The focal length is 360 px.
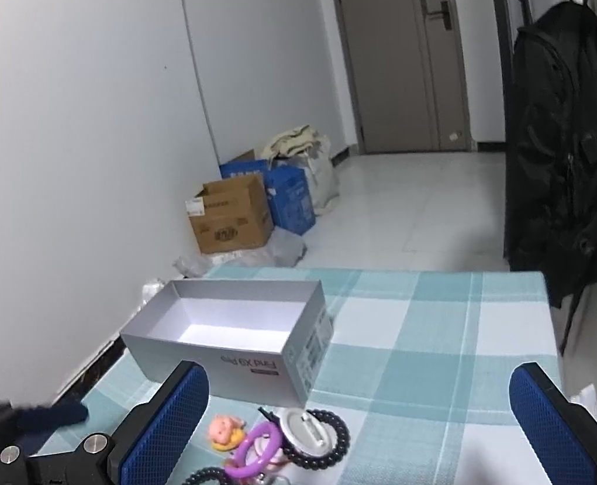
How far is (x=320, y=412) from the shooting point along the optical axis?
244mm

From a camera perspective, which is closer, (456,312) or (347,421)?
(347,421)

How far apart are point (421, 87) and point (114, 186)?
2021mm

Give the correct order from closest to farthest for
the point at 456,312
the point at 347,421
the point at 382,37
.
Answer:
the point at 347,421, the point at 456,312, the point at 382,37

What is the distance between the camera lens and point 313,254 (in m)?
1.406

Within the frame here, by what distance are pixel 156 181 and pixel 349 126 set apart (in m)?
1.745

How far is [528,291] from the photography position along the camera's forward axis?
0.305 metres

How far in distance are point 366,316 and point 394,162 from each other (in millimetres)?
2142

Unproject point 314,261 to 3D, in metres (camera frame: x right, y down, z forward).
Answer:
(0.061, 0.072, 1.349)

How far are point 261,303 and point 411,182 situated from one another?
1730 mm

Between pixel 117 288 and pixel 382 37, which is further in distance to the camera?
pixel 382 37

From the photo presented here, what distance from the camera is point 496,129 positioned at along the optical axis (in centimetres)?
207.0

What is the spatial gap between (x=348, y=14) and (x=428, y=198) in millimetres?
1541

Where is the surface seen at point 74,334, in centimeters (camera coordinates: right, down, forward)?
(-70.3, 26.3, 93.0)

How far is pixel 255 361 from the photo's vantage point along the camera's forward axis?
0.820 ft

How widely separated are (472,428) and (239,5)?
184.9 centimetres

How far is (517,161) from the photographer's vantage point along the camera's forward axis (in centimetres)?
41.6

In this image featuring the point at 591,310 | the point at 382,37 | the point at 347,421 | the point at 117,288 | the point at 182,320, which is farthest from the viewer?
the point at 382,37

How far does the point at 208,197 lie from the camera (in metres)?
1.221

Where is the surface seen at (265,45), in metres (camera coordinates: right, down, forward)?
(-0.208, -1.024, 1.690)

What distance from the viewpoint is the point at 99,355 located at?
0.984 m

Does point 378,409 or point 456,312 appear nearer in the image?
point 378,409

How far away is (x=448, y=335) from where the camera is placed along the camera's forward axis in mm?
291
